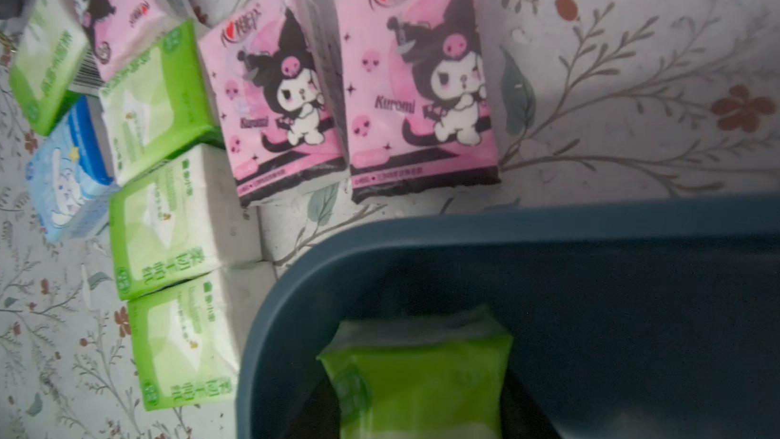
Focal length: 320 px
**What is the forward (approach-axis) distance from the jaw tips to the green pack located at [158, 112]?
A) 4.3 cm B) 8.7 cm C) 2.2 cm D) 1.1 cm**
B

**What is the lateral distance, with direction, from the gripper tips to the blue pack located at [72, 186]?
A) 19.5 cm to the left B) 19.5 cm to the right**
A

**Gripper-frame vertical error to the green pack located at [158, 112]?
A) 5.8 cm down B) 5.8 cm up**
B

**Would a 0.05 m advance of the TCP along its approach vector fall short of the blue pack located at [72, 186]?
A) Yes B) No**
A

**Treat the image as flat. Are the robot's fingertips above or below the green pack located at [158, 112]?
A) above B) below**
B

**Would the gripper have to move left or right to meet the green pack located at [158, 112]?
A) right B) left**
B

